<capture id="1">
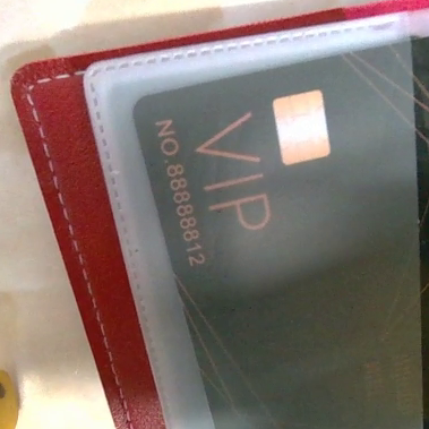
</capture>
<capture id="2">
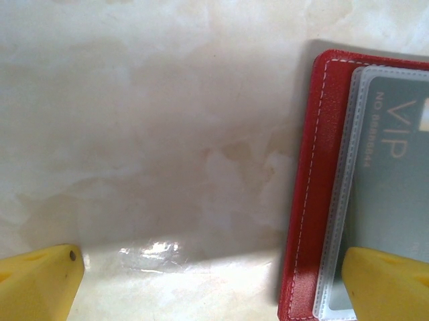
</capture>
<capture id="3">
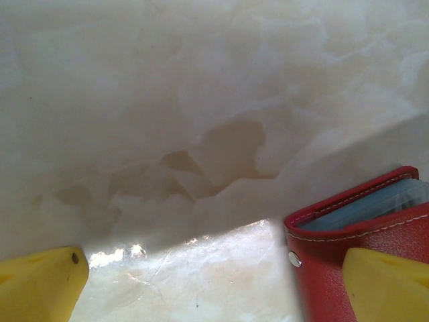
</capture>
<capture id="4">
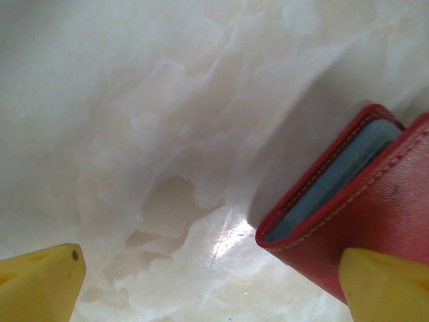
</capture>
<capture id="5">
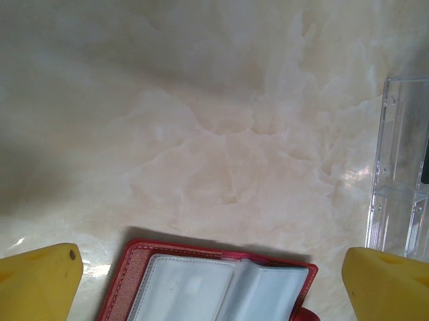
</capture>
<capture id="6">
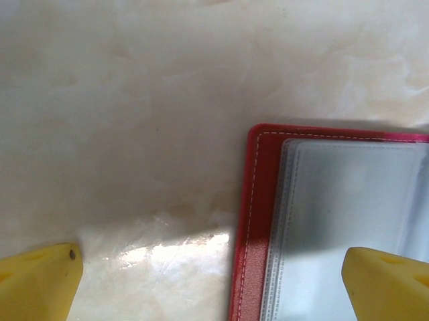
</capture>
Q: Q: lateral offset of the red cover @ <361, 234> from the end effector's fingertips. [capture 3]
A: 5.5 centimeters to the right
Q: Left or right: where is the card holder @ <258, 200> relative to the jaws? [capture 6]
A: right
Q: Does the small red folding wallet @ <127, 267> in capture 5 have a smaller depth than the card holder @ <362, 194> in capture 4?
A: no
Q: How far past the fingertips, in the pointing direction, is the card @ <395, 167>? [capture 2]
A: 1.2 centimeters
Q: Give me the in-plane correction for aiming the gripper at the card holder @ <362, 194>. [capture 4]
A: 4.8 centimeters to the right; 2.6 centimeters up
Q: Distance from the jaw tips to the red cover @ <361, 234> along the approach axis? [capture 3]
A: 0.6 centimeters
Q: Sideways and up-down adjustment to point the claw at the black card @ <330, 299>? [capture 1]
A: 1.8 centimeters to the right; 2.3 centimeters up
